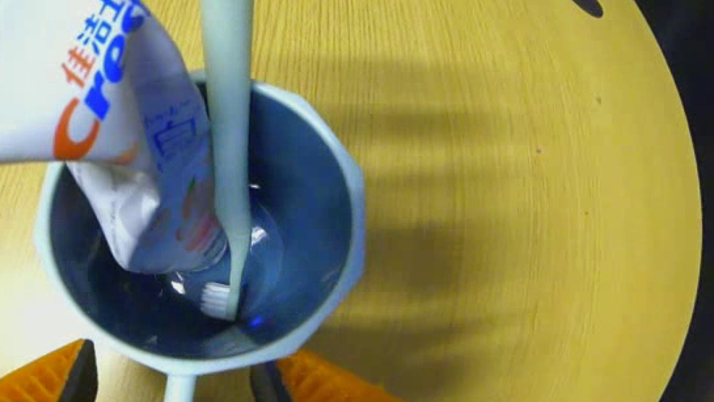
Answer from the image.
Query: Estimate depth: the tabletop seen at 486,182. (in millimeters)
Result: 229 mm
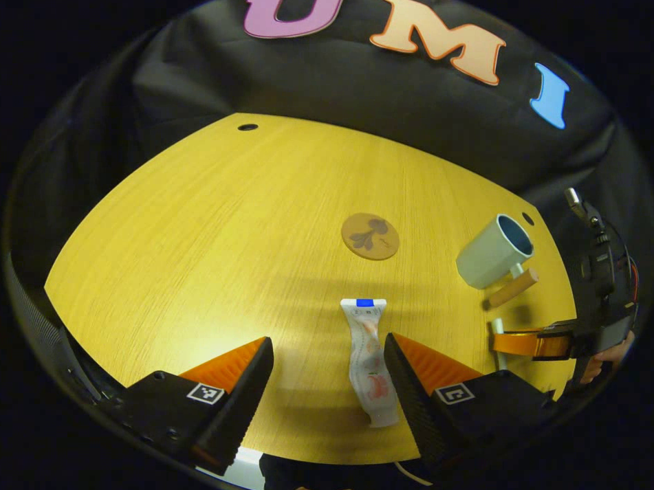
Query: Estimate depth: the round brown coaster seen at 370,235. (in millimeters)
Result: 302 mm
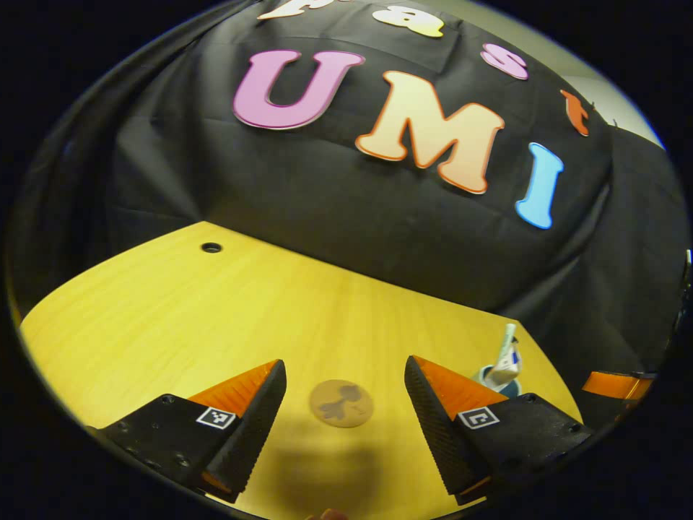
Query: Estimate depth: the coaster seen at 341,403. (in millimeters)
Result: 236 mm
